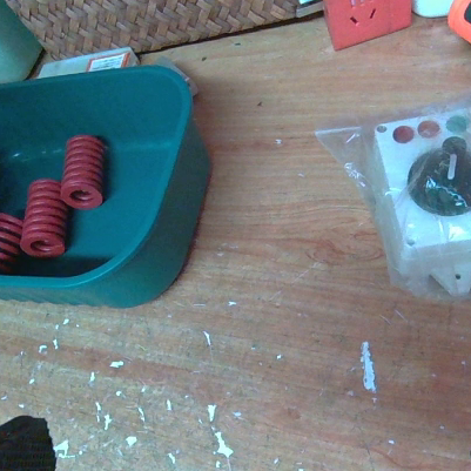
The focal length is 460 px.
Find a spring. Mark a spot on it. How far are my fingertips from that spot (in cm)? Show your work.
Where the fingertips would meet: pixel (262, 435), depth ≈ 9.6 cm
Spring: pixel (44, 230), depth ≈ 32.0 cm
Ahead = object depth − fingertip depth = 32.0 − 9.6 = 22.4 cm
Right of the fingertips ≈ -15.2 cm
Down from the fingertips ≈ -6.6 cm
Distance = √(ahead² + right² + down²) = √(22.4² + (-15.2)² + (-6.6)²) = 27.9 cm
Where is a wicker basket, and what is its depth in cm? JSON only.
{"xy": [72, 27], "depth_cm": 39.5}
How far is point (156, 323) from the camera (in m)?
0.294
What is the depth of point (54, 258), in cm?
33.9
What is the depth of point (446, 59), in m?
0.318
